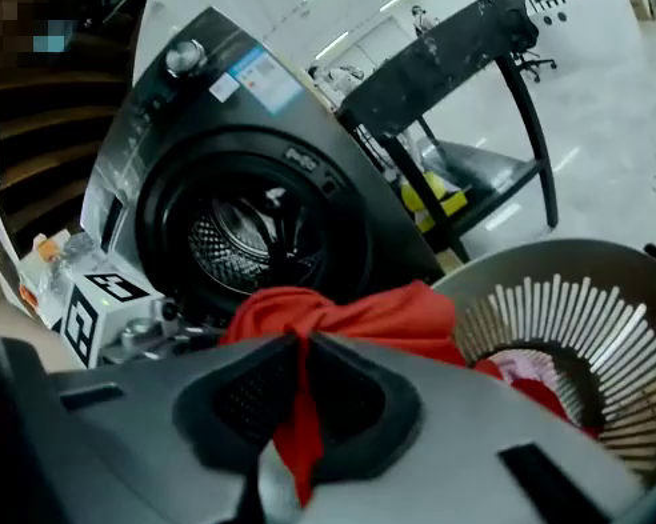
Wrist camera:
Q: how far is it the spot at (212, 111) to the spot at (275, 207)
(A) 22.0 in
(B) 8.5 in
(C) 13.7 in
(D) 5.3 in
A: (A)
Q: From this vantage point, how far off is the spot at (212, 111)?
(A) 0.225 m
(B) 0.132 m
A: (A)
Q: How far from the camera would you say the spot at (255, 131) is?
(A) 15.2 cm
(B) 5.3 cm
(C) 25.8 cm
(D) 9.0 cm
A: (C)
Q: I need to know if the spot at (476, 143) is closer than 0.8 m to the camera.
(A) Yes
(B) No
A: (B)
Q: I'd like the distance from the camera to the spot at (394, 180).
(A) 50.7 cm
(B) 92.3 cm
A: (B)
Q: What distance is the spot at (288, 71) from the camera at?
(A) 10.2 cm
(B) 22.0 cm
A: (B)
